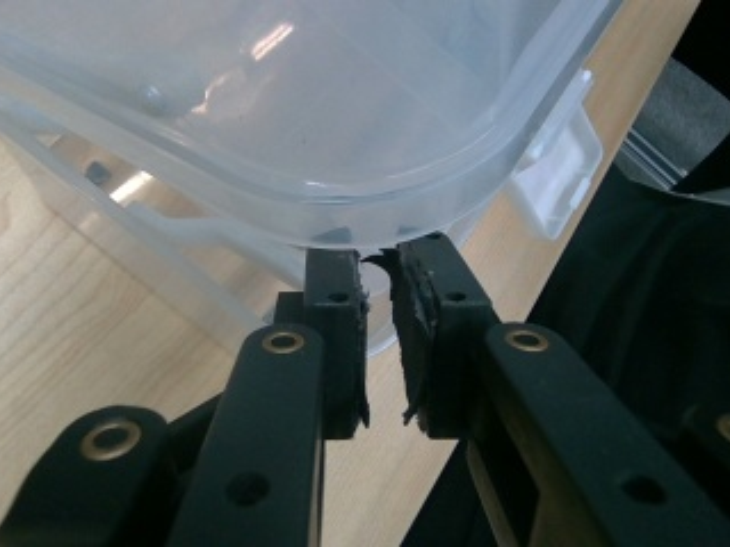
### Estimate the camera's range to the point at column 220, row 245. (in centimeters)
25.7 centimeters

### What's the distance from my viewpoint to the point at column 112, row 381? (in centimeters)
22.3 centimeters

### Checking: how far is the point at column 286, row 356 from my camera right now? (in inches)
2.8 inches

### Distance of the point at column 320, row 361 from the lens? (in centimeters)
7.2 centimeters

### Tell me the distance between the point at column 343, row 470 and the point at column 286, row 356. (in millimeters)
192 millimeters

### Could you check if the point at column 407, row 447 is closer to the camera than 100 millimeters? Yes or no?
no

